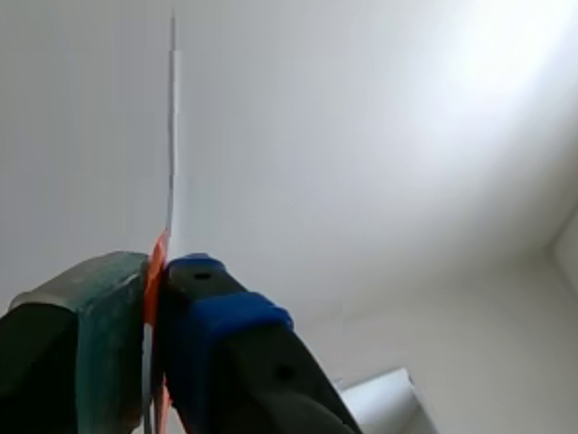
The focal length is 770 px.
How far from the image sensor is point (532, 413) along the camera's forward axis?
2424 millimetres

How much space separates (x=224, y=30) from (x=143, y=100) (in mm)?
189

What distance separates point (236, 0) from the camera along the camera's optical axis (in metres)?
1.224

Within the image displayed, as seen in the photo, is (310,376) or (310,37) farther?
(310,37)

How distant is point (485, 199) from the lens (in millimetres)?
2122

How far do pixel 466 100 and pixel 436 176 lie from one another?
0.278 metres

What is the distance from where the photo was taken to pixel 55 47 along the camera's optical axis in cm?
115.6

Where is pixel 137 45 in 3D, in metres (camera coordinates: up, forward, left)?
(0.272, 1.217, 0.243)

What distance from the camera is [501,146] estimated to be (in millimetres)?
1912

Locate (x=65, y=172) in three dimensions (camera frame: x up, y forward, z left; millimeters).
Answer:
(84, 1401, 418)

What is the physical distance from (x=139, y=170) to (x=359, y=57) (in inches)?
18.46

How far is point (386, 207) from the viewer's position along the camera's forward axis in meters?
1.971

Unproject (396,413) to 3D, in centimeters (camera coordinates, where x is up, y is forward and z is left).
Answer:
(-68.6, 265.4, -37.0)

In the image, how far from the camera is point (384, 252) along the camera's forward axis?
7.145 feet

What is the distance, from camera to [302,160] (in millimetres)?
1667

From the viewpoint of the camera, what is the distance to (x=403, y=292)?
2.481 metres

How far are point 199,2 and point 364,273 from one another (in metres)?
1.230

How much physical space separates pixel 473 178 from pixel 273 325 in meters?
1.960

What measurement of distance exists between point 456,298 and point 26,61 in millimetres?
1807

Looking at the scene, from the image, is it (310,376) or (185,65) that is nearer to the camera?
(310,376)
